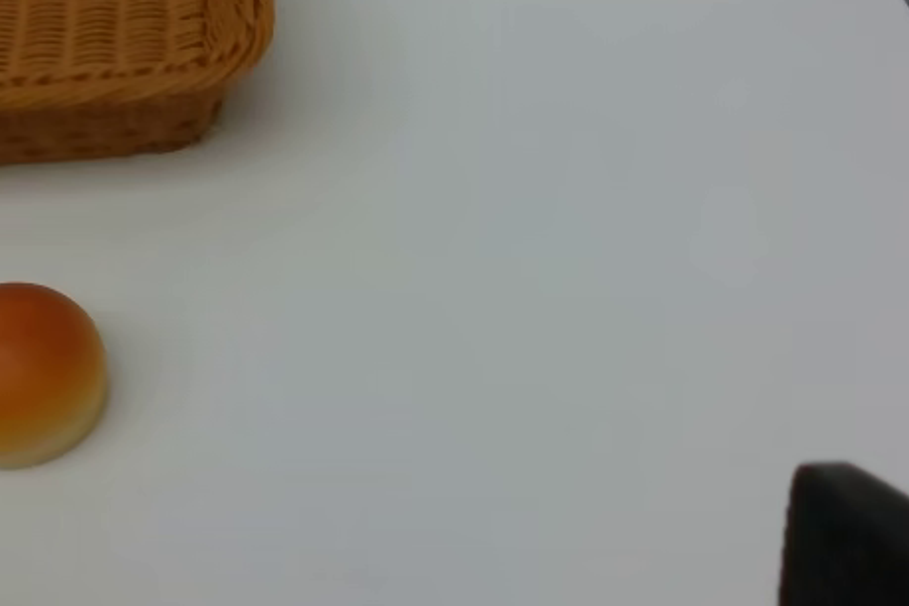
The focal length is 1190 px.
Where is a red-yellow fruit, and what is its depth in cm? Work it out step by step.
Location: (12, 371)
Edge pixels: (15, 284), (15, 468)
Apparent span = 468 - 284 = 184 px
Physical span ≈ 6.5 cm
Distance from the camera = focal length × physical span / apparent span = 1190 × 6.5 / 184 = 42.0 cm
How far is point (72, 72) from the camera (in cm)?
48.5
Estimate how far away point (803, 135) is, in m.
0.526
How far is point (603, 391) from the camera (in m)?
0.439
